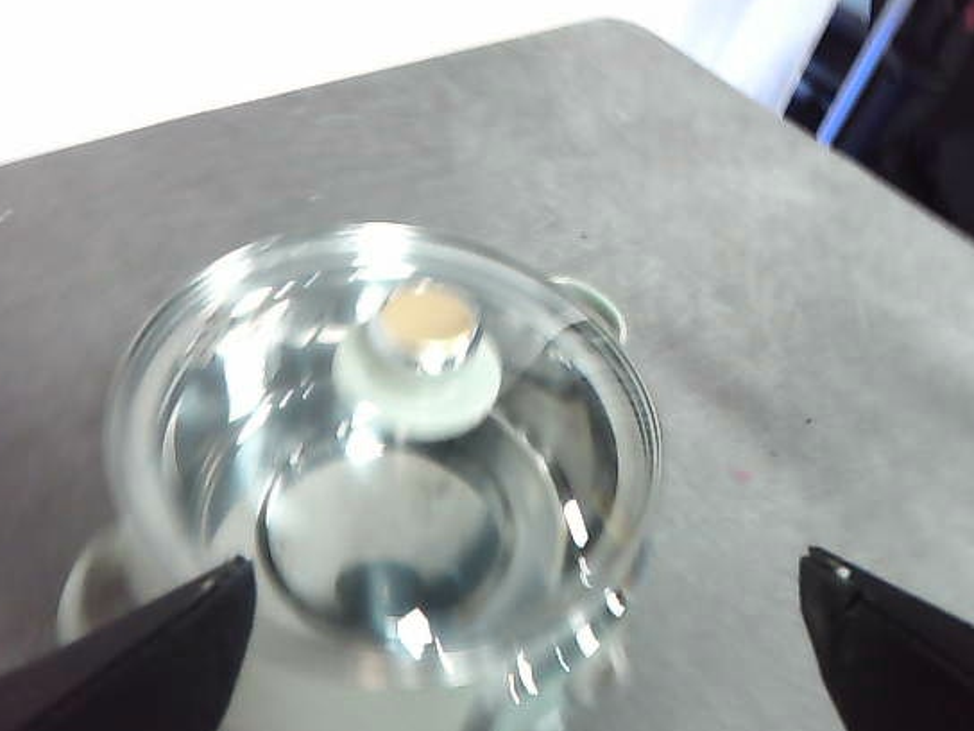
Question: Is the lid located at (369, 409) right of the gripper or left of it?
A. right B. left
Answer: B

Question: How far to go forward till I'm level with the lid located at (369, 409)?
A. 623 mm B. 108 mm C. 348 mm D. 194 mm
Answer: D

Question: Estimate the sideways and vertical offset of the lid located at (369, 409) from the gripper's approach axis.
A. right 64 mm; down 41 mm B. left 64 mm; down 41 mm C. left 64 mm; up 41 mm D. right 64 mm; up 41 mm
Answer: B

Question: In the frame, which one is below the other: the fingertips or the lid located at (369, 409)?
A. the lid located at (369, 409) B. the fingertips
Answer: B

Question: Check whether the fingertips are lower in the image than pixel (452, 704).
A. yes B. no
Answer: B

